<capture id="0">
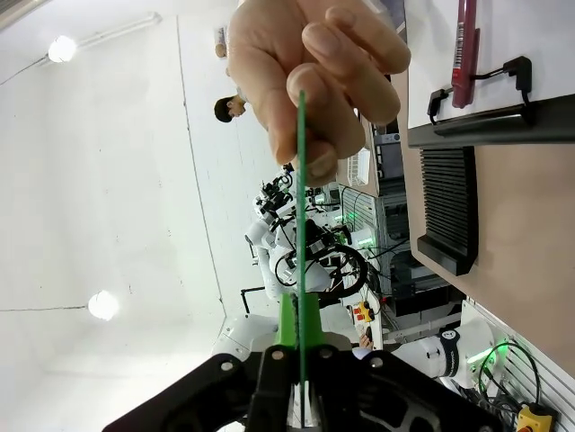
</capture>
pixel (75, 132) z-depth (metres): 4.2
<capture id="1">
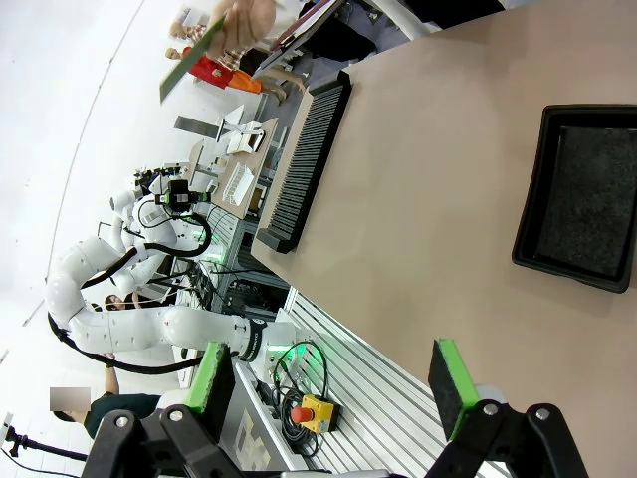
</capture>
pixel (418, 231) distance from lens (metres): 0.5
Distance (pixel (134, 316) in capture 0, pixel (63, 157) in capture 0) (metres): 2.9
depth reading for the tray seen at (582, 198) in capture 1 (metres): 0.3
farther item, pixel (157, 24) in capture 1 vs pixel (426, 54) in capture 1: pixel (157, 24) in capture 1
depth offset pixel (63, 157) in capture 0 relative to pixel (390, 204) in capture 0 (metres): 2.5
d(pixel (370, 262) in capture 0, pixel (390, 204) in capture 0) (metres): 0.4
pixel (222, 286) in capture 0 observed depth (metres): 5.3
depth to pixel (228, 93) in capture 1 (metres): 4.8
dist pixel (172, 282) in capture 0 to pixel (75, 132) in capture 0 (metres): 2.9
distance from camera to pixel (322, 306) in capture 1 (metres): 0.7
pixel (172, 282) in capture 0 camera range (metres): 5.0
